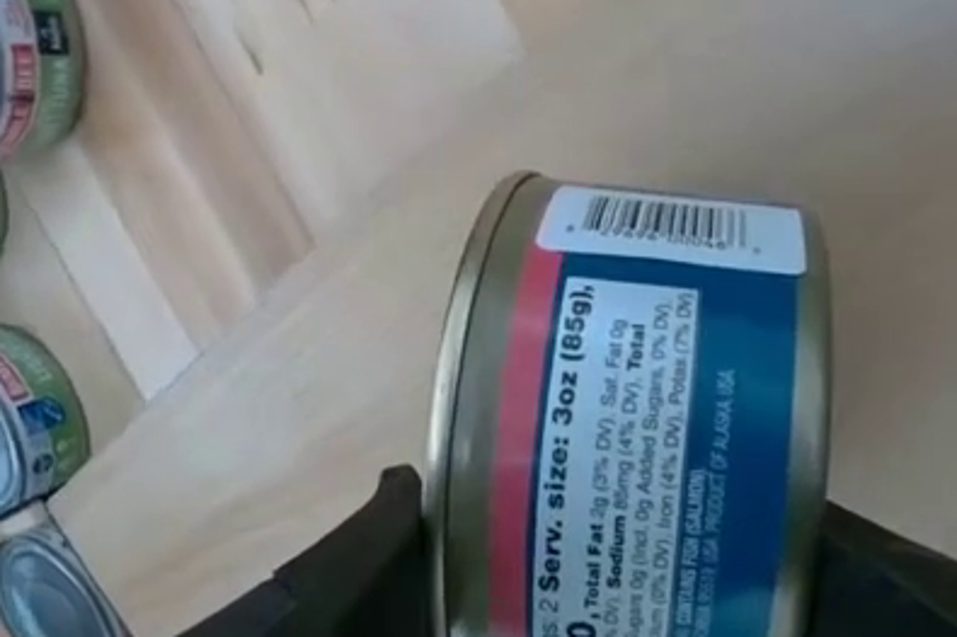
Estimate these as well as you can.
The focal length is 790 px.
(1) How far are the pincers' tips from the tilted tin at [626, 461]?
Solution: Approx. 2.8 cm
